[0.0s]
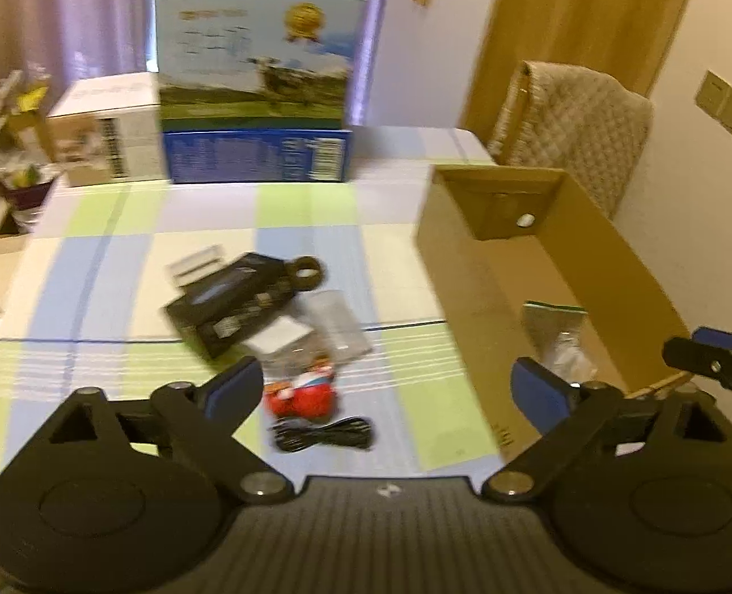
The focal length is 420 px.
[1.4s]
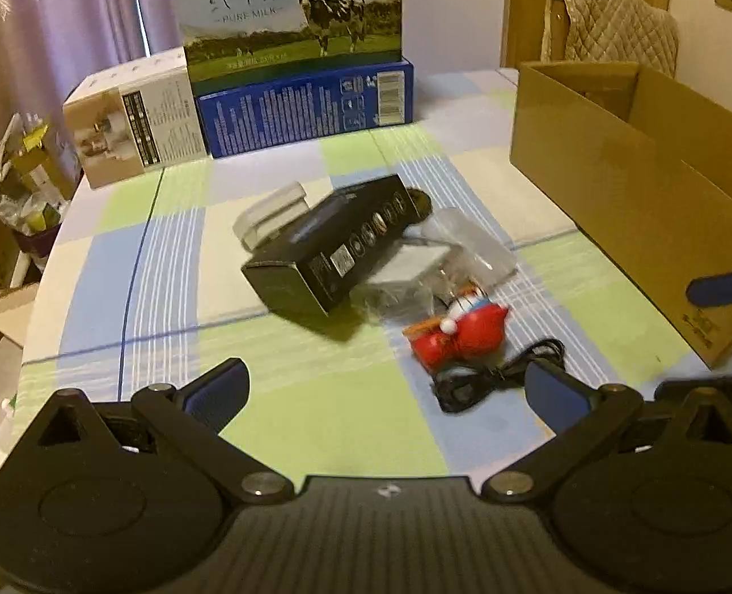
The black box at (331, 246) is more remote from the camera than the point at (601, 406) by 20.3 cm.
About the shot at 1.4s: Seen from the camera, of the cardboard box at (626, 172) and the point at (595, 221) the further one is the point at (595, 221).
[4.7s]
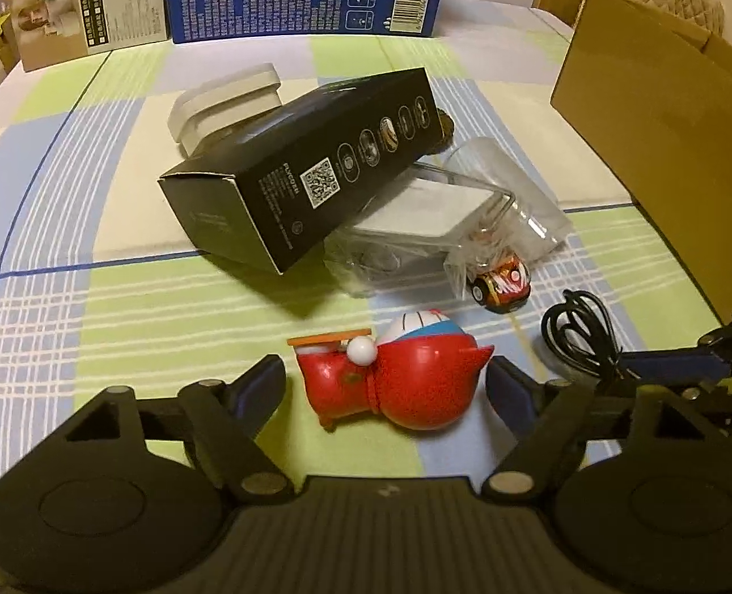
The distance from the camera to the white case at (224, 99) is 20.3 cm.
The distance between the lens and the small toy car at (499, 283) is 20.1 cm.
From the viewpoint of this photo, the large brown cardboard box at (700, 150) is 20.0 cm away.
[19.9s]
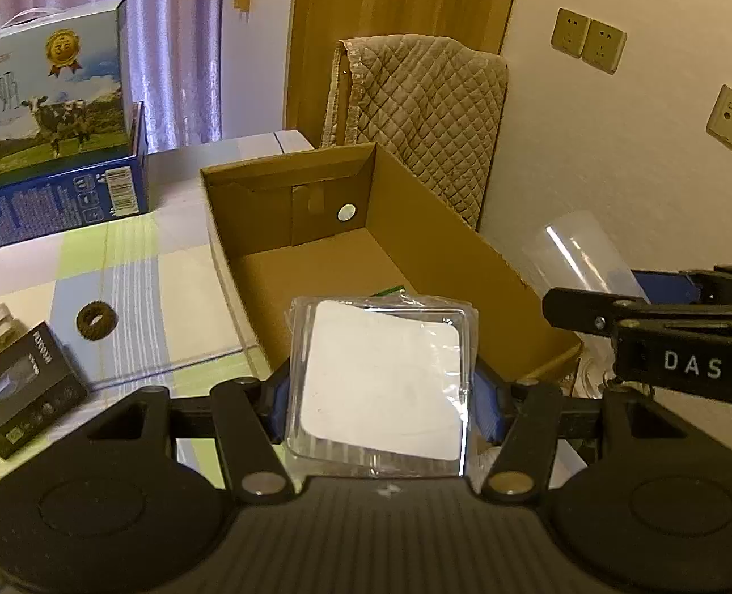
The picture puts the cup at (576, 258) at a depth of 18.3 cm.
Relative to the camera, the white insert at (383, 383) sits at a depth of 13.1 cm.
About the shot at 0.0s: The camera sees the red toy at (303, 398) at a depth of 38.1 cm.
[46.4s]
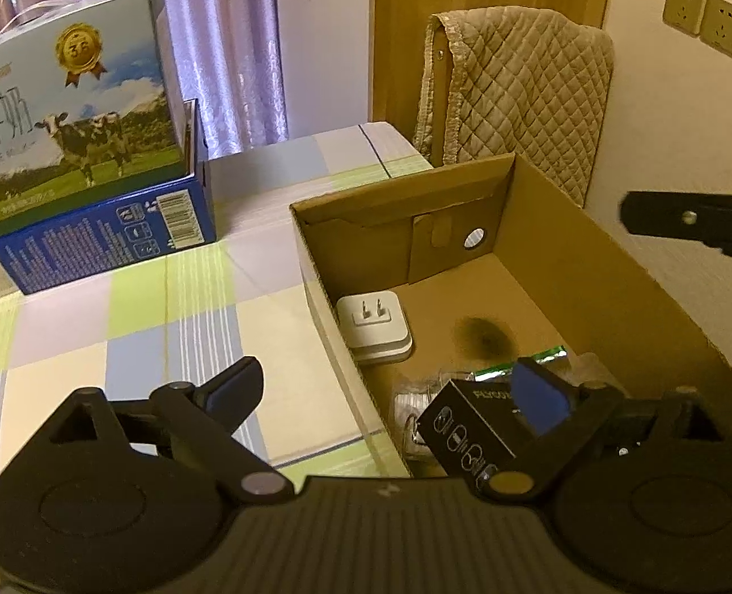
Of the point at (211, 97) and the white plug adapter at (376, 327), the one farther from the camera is the point at (211, 97).
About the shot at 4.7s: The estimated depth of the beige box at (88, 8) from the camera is 27.9 cm.
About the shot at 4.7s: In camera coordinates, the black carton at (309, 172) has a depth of 15.9 cm.
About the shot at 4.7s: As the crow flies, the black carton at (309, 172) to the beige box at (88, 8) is 36.8 cm.
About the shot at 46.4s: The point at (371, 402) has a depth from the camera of 20.8 cm.
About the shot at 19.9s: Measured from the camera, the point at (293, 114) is 74.2 cm away.
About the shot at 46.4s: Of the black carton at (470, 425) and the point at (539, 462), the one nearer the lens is the point at (539, 462).
